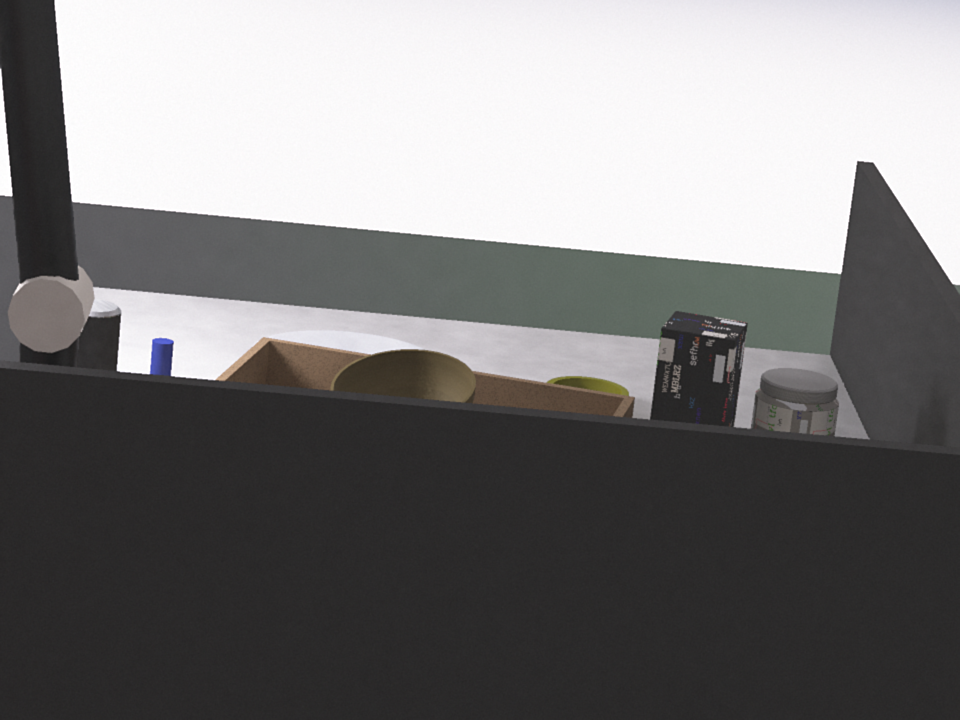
### Distance of the spot at (x=398, y=669) from the lens?
About 257cm

### Distance of the spot at (x=361, y=372) from the lens?
About 316cm

### Distance of the spot at (x=812, y=306) from the lens?
About 737cm

### Distance of the spot at (x=791, y=364) from the lens?
About 365cm

### Distance of the spot at (x=269, y=292) from the lens?
About 699cm

